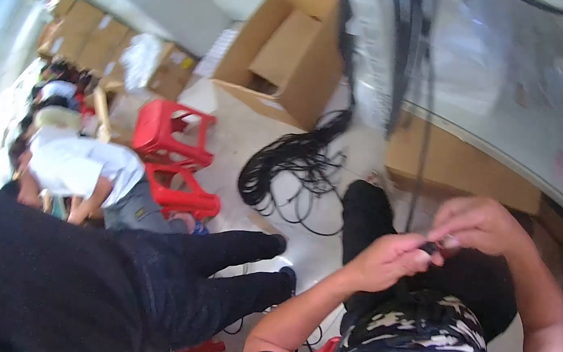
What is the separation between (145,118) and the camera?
116.6cm

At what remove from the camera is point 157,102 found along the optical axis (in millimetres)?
1134

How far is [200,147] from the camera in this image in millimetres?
1365

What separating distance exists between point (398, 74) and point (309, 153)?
2.584ft

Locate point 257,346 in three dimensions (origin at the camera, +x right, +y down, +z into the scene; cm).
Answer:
(-4.5, 25.5, 31.1)

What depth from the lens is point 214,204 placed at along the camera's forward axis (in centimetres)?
130.6

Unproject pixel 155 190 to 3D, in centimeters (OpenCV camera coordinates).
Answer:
(-63.4, 6.7, 112.9)

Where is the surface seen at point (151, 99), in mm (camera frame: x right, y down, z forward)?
(-988, -571, 1611)

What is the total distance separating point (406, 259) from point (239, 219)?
110.7 centimetres

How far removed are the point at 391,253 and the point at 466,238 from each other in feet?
0.29

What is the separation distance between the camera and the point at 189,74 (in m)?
1.68

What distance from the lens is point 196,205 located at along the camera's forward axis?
4.020 feet

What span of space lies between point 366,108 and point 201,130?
3.129 ft

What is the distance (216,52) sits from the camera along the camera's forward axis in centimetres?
165.0

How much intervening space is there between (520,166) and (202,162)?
59.30 inches

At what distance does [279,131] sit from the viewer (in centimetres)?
127.3

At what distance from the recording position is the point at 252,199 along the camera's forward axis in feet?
4.20
